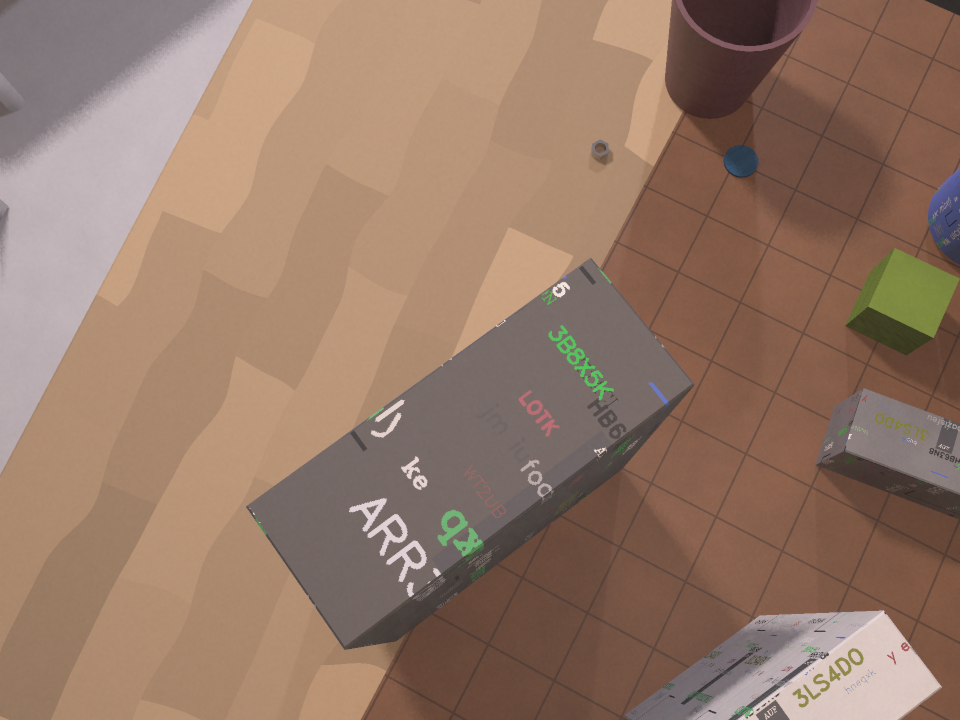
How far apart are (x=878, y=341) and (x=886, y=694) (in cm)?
26.4

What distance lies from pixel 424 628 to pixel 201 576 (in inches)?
4.83

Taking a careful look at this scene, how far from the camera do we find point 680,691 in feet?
1.639

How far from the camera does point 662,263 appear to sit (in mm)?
603

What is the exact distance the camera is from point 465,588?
1.827ft

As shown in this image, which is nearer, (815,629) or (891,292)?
(815,629)

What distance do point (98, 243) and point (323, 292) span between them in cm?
107.1

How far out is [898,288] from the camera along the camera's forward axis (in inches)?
22.04

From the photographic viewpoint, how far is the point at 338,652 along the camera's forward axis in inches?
21.78

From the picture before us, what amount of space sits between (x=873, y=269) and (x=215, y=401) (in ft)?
1.236

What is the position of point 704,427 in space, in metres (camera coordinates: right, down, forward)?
(0.124, 0.037, 0.580)

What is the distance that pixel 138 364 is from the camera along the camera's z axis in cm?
59.2

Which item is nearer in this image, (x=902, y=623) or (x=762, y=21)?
(x=902, y=623)

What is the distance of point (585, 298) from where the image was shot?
1.246 ft

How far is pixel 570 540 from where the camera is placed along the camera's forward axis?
565 millimetres

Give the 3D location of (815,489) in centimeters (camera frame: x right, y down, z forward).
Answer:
(18.2, 7.0, 57.1)

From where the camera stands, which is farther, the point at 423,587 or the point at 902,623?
the point at 902,623
